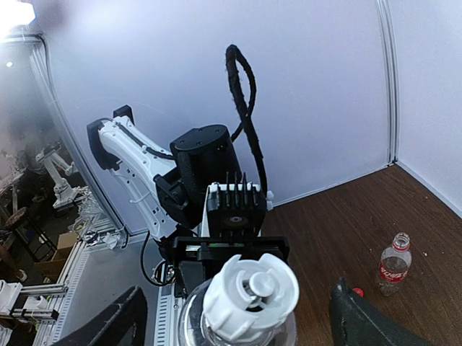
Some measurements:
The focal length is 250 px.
### Suppose the small bottle at <397, 259> is dragged straight away from the white cap at <250, 297>. Which way does it move in the camera's view, left or right?
Right.

### In image terms, which way, left or right, should the gripper shift to go from the small bottle at <397, 259> over to the white cap at <250, 297>?
Left.

### If a point cloud filter discards everything nearer than a cutoff distance, which of the small bottle at <397, 259> or the white cap at <250, 297> could survive while the other is cut?
The small bottle.

### If the camera faces along -z, as in OpenGL, which would have the smaller z coordinate, the small bottle at <397, 259> or the white cap at <250, 297>?
The small bottle.

